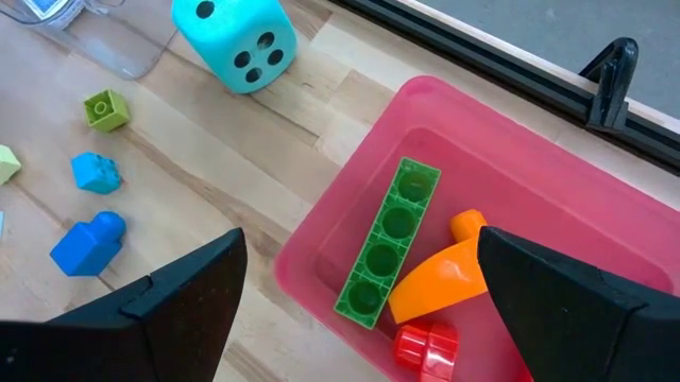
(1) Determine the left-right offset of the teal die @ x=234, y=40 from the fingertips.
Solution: My estimate is 9.5 cm to the left.
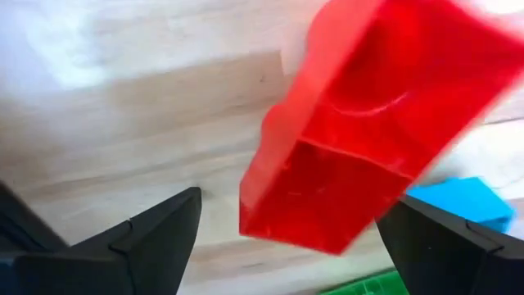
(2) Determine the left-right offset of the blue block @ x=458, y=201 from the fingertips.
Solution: My estimate is 6.1 cm to the right.
